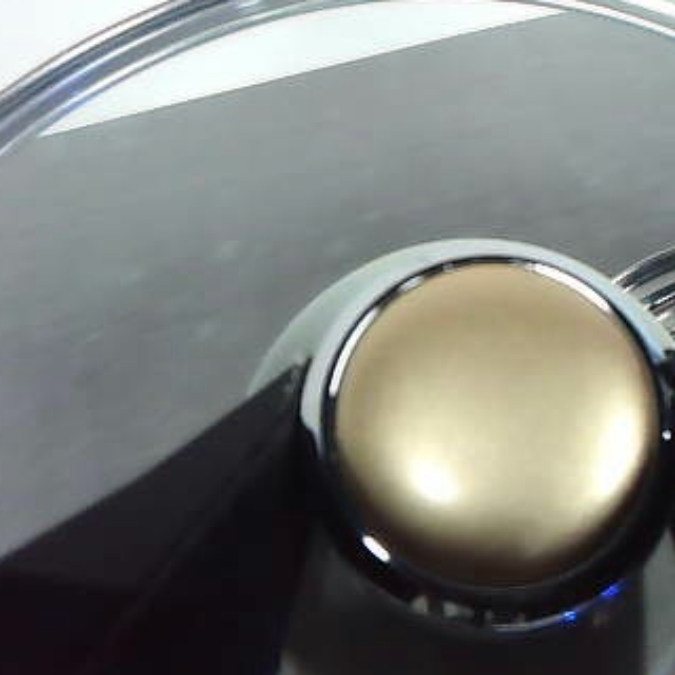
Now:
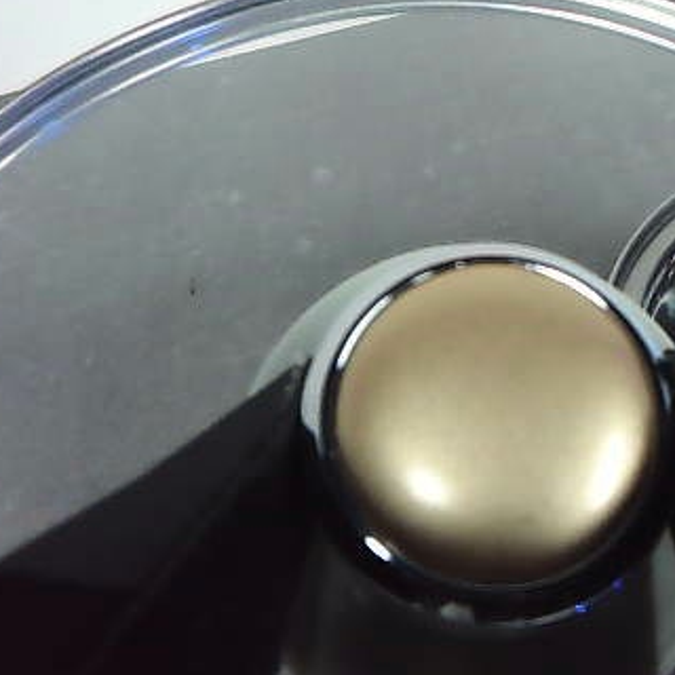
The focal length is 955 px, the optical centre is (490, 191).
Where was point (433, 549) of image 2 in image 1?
moved
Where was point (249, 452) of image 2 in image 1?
on the gripper
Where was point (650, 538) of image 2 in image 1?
on the gripper
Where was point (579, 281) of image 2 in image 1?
moved
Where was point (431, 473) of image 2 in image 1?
moved
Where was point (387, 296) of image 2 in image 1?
moved
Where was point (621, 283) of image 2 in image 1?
hidden
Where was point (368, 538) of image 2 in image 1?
moved
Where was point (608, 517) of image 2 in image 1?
moved
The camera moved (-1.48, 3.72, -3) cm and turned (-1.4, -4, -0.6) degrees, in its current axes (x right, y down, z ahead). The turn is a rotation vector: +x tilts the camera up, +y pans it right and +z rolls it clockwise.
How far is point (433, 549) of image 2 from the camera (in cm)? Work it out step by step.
In image 1: it moved, so can't triangulate
Depth ≈ 9.9 cm
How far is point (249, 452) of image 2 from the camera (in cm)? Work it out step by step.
In image 1: it moves with the camera, so can't triangulate
Depth ≈ 10.0 cm
